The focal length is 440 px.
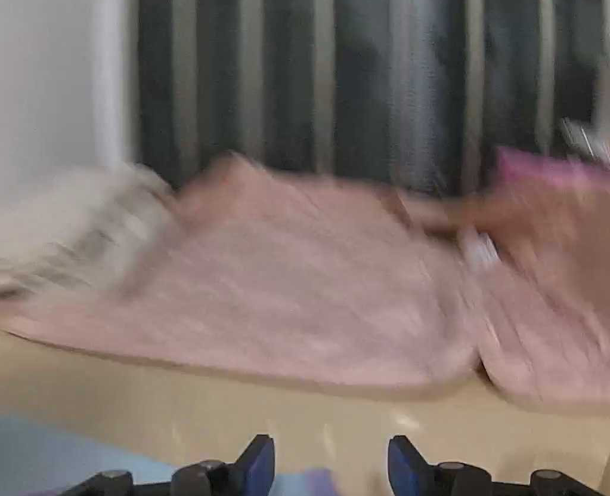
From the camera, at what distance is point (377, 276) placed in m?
0.502

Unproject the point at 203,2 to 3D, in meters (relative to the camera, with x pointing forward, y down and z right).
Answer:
(0.810, -0.519, -0.211)

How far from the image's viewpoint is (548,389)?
268 mm

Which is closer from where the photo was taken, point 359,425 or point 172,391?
point 359,425

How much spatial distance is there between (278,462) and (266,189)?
626mm

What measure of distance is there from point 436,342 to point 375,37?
25.28 inches

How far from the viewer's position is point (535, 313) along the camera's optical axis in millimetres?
386

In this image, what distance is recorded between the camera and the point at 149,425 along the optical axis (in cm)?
27.0

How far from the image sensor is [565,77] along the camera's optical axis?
68.6 centimetres

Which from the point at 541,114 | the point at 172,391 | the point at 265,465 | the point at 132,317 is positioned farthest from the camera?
the point at 541,114

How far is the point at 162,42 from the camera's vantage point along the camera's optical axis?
865mm

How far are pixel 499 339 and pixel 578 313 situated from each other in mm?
112

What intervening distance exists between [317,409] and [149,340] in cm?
18.0

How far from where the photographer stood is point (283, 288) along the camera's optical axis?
1.583 ft

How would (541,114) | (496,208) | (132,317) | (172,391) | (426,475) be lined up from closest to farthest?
(426,475)
(172,391)
(132,317)
(496,208)
(541,114)

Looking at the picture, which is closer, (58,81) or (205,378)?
(205,378)

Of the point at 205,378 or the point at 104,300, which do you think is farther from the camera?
the point at 104,300

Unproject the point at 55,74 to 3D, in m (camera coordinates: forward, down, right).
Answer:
(0.777, -0.386, -0.513)

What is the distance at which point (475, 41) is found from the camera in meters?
0.700

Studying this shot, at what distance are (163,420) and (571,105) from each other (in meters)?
0.819

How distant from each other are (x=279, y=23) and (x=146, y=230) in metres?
0.495

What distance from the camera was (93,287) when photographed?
454 millimetres

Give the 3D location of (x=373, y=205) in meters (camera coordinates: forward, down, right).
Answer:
(0.796, -0.079, 0.121)
